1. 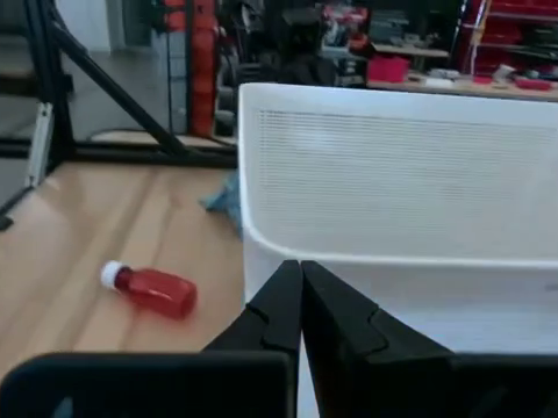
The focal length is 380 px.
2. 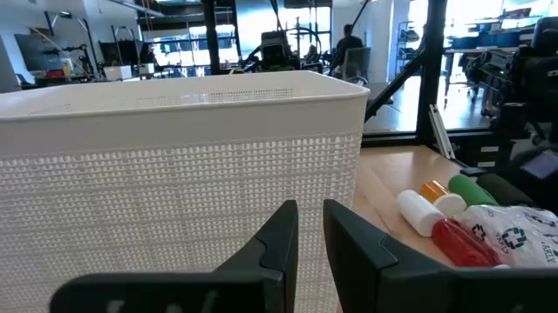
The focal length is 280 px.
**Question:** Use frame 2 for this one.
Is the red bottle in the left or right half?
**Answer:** right

